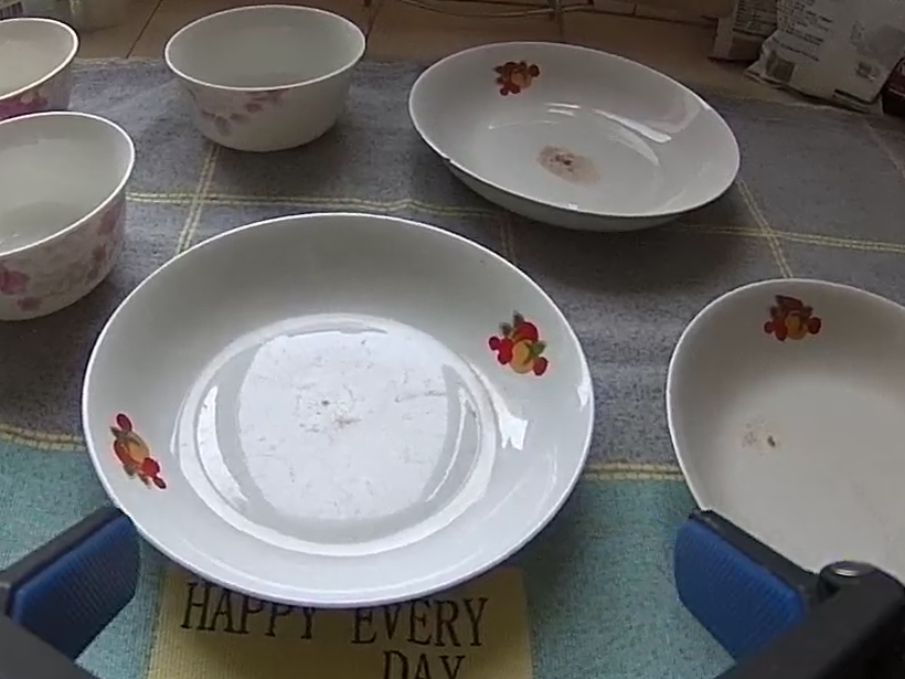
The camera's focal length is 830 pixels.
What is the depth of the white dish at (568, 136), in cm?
43.9
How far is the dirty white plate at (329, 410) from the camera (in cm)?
28.5
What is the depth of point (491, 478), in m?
0.285
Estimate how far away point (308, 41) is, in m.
0.457
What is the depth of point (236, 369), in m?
0.315
